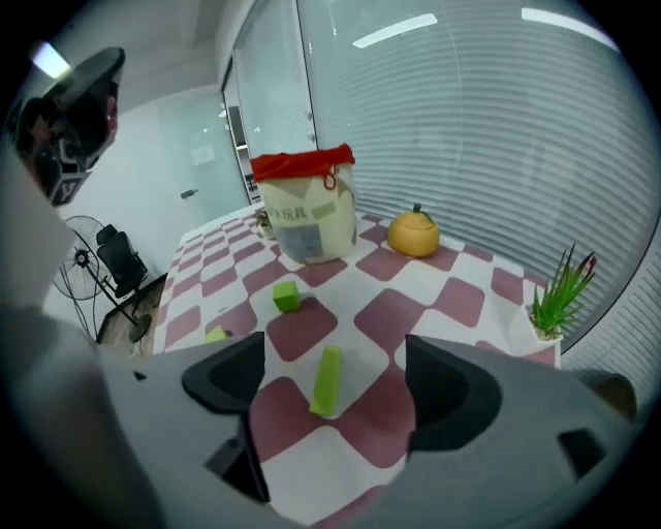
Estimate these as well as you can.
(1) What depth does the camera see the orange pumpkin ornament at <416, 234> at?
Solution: The camera is 25 centimeters from the orange pumpkin ornament at <416, 234>.
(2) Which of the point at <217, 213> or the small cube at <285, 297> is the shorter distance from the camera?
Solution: The small cube at <285, 297>, I think.
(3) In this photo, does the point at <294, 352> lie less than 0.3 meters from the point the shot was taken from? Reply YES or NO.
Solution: YES.
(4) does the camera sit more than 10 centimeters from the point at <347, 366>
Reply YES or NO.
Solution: YES.
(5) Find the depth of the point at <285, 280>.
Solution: Around 27 centimeters.
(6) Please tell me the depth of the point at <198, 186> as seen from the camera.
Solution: I'd say 162 centimeters.
